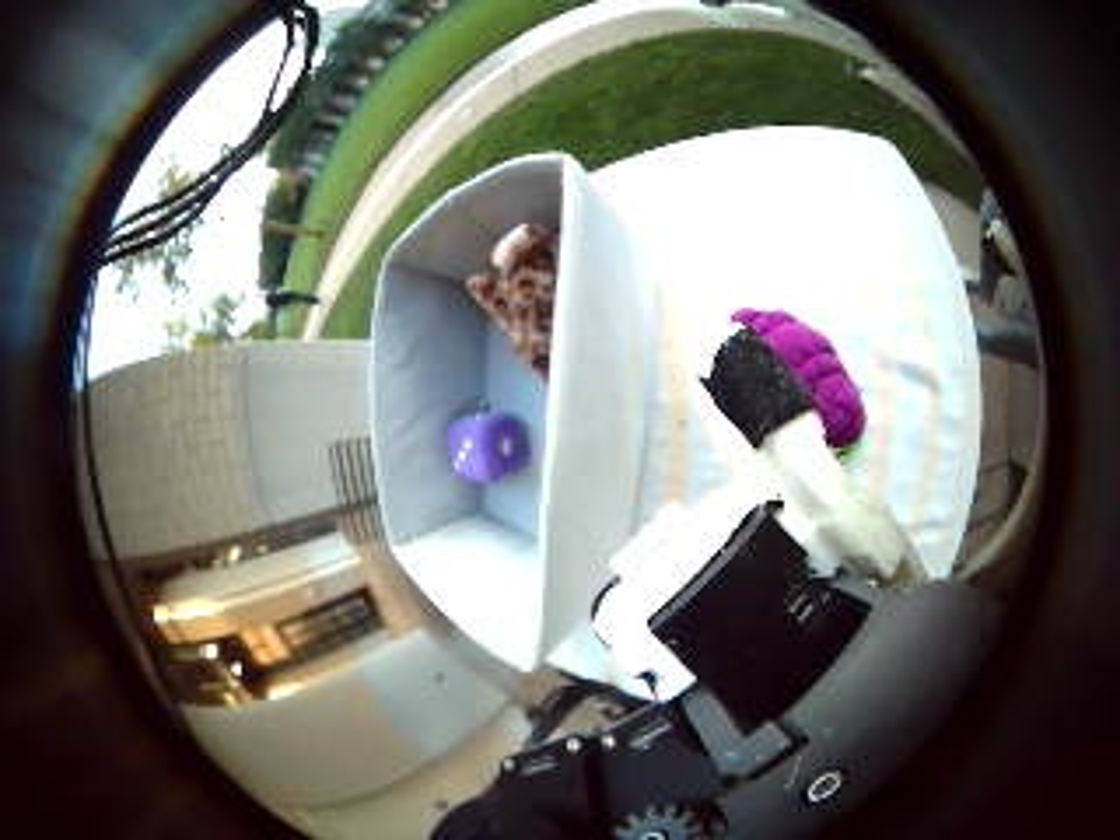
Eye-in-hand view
Prompt: Length of the straight line joining the brown plush toy at (x=516, y=292) and the purple ball at (x=488, y=442) (cm)? Reply in plain English.
Response: Straight line: 15.6 cm.

Prompt: Hey, how wide's the purple ball at (x=488, y=442) (cm)? Reply in plain English.
Response: 8.7 cm or so.

Prompt: What's the camera's distance to the brown plush toy (cm)? Reply in plain English.
Response: 17.0 cm, roughly.

